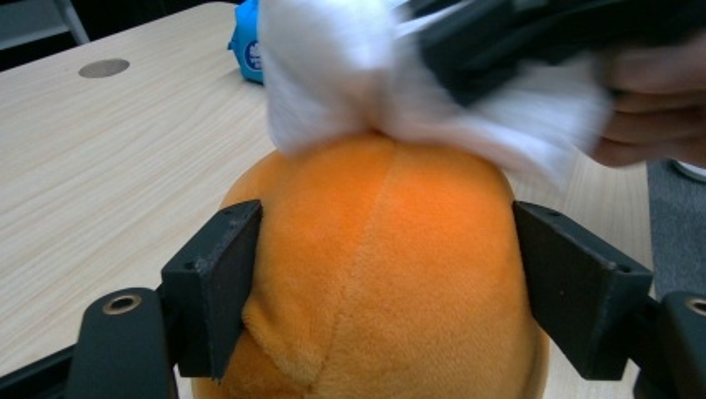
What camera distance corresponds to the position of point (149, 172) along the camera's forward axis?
26.5 cm

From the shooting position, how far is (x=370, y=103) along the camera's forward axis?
0.088 meters

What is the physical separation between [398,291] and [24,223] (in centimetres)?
26.9

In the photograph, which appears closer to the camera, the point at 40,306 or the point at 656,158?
the point at 656,158

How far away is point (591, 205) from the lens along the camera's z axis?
243mm

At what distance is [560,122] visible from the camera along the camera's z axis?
0.097 m

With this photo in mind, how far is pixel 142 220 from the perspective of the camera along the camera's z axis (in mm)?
230

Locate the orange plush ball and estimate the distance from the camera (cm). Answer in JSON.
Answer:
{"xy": [375, 268], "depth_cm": 7.2}

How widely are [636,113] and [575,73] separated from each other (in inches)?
2.28

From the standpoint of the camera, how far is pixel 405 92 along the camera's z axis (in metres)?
0.086

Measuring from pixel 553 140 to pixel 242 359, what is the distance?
0.093 meters

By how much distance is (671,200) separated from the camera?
1192 millimetres

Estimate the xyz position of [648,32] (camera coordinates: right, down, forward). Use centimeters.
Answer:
(7.3, -4.2, 8.9)

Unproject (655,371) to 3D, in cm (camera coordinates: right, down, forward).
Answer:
(5.3, 3.0, 6.3)

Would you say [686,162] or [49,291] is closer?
[686,162]

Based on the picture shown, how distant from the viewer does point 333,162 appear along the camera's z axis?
84 mm

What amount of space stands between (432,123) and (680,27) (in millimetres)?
64

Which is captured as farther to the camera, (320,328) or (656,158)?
(656,158)
